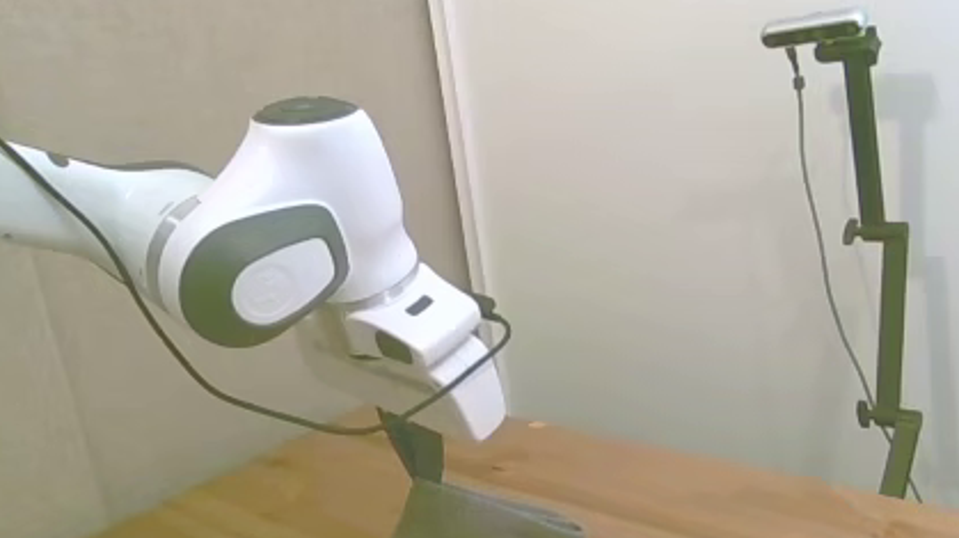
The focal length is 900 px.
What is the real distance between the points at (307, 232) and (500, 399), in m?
0.194
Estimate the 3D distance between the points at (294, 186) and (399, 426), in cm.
25.0
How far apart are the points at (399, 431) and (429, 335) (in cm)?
15.6
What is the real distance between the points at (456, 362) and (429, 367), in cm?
2.0
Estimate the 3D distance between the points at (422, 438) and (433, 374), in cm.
12.0
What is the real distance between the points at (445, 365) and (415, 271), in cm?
7.3
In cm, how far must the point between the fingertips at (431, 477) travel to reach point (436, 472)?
1.3
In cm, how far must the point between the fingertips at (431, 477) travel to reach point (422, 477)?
1.7
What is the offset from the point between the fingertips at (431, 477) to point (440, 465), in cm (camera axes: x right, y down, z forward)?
0.9, -1.2, -0.9
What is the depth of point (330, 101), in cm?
59.0
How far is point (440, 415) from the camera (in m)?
0.668
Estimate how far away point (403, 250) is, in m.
0.639
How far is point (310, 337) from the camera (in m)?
0.733
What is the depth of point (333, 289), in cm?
58.5
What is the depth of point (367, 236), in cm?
60.5
